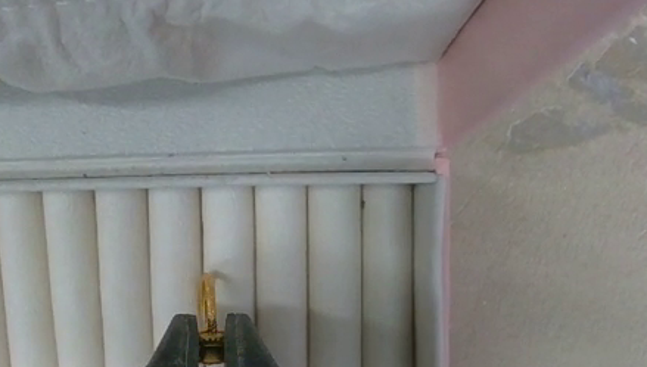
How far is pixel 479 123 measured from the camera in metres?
0.131

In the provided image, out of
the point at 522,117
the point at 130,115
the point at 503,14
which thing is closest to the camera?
the point at 503,14

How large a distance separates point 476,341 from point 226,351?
143 mm

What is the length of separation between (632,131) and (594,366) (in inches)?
3.25

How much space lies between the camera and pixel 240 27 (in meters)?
0.109

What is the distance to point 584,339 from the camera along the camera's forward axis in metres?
0.239

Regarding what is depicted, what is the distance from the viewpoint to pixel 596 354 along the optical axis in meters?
0.240

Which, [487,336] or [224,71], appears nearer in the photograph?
[224,71]

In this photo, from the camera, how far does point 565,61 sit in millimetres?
99

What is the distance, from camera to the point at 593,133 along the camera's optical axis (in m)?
0.236

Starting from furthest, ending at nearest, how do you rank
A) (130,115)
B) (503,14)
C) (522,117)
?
1. (522,117)
2. (130,115)
3. (503,14)

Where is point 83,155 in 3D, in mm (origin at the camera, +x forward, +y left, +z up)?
(142, 55, 7)

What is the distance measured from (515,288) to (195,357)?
0.507ft

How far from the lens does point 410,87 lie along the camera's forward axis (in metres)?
0.147

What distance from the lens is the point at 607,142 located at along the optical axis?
237 millimetres

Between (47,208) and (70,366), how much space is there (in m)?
0.041

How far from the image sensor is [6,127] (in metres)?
0.140

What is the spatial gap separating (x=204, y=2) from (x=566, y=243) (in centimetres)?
17.7

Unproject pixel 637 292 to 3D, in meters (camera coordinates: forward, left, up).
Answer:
(0.240, -0.109, -0.039)

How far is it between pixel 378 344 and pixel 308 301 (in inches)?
0.79

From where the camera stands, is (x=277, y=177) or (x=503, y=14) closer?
(x=503, y=14)

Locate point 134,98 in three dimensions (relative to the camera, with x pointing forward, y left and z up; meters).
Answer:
(0.141, 0.042, 0.019)

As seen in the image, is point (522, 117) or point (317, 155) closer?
point (317, 155)
